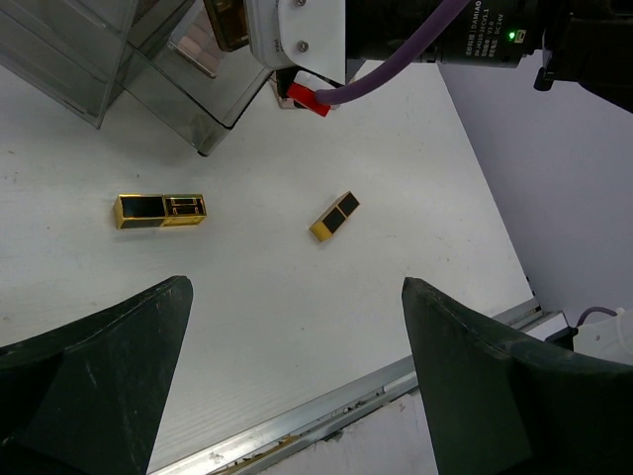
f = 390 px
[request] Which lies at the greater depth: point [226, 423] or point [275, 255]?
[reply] point [275, 255]
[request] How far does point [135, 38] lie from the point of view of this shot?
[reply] 33.6 cm
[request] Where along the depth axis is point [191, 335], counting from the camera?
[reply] 33.7 cm
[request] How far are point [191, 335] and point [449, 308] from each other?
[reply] 27.8 cm
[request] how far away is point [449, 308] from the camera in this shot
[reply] 10.6 cm
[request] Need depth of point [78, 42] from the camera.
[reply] 28.0 cm
